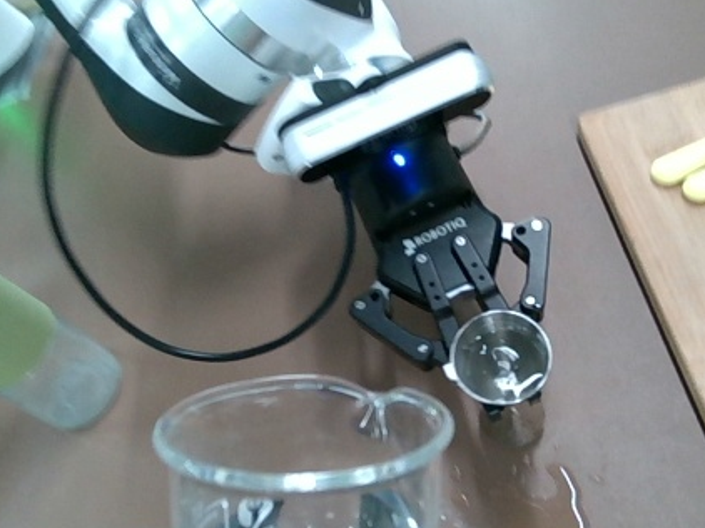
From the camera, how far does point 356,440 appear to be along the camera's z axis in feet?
0.614

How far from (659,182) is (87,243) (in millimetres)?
510

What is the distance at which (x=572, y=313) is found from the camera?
1.457 ft

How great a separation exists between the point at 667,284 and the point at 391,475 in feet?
1.191

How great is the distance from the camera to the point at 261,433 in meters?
0.189

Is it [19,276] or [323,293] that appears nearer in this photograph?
[323,293]

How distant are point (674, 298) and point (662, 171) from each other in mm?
101

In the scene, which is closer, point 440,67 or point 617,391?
point 440,67

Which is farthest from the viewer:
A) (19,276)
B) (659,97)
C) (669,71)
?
(19,276)

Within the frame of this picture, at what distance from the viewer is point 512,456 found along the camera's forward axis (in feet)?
1.326

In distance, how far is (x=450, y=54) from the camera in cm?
34.1

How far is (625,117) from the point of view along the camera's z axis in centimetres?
49.7

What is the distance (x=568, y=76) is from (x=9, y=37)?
0.713 meters

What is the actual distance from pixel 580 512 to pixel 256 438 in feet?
0.879

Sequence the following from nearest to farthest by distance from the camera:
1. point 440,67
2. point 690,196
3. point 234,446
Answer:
point 234,446 < point 440,67 < point 690,196

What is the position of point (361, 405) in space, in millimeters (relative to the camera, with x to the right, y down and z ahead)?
(3, 47, 213)

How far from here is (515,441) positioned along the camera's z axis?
0.408m

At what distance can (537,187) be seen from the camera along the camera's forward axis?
0.509m

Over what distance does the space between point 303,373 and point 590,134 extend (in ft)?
0.946

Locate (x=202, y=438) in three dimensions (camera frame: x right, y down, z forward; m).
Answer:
(-0.042, 0.049, 0.182)

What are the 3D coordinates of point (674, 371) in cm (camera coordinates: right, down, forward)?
(20.4, 6.9, 40.1)

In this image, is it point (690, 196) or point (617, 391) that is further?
point (690, 196)

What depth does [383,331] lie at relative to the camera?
364 millimetres
